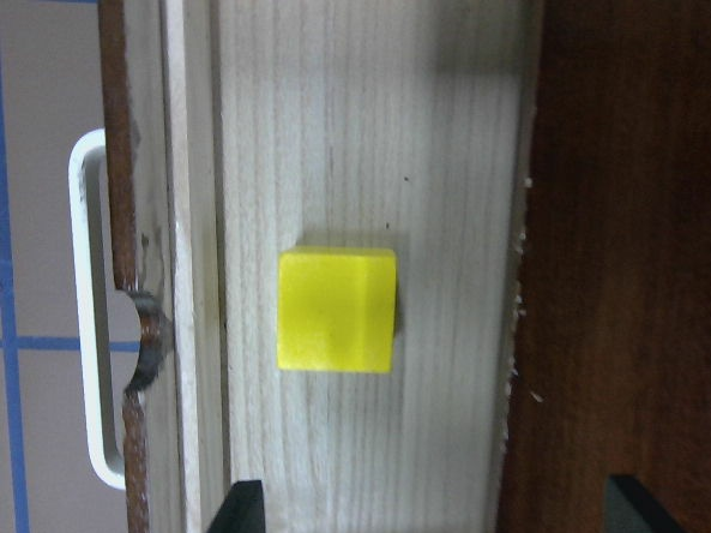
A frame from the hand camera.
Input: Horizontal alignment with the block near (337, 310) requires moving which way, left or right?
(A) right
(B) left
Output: (B)
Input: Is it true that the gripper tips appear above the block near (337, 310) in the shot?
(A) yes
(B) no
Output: (B)
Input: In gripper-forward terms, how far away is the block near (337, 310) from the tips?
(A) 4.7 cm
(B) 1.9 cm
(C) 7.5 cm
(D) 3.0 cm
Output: (C)
